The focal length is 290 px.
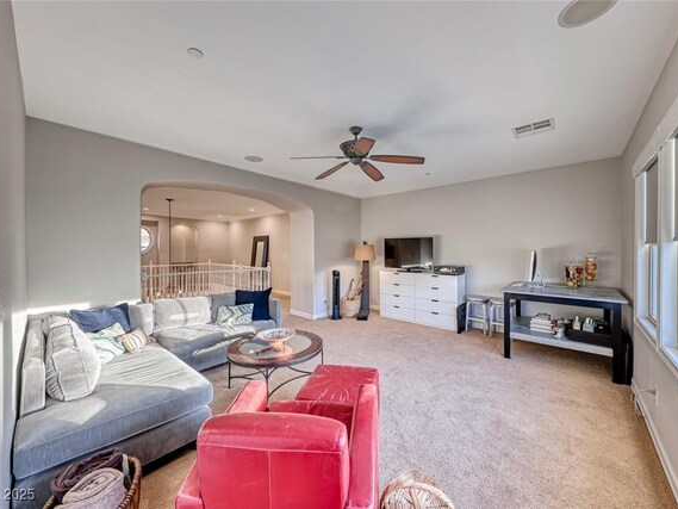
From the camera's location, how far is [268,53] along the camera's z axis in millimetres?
1863

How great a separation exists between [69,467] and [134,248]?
253 cm

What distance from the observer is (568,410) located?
240cm

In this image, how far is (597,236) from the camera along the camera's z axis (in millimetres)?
3864

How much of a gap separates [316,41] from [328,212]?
4.26 m

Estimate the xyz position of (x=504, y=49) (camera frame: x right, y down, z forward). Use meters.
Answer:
(1.04, -1.28, 1.77)

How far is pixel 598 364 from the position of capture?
10.9 ft

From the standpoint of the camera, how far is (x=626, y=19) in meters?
1.52

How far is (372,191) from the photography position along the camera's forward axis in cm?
601

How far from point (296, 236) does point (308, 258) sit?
601 millimetres

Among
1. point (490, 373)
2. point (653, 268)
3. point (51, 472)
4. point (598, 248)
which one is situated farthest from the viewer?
point (598, 248)

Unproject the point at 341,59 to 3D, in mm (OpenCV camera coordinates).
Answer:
(21, -1281, 1900)

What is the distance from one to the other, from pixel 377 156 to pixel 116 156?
295cm

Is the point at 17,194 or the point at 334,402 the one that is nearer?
the point at 334,402

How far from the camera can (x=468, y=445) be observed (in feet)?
6.64

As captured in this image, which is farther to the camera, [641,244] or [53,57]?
[641,244]

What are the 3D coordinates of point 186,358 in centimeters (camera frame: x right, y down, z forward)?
(-156, 107, 304)

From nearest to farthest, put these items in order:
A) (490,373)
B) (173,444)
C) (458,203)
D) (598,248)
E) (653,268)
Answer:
1. (173,444)
2. (653,268)
3. (490,373)
4. (598,248)
5. (458,203)

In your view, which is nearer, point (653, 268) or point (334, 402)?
point (334, 402)

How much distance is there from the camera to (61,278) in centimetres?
307

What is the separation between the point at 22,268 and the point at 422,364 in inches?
153

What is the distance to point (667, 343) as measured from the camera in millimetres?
1848

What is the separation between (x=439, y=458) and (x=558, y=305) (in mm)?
3422
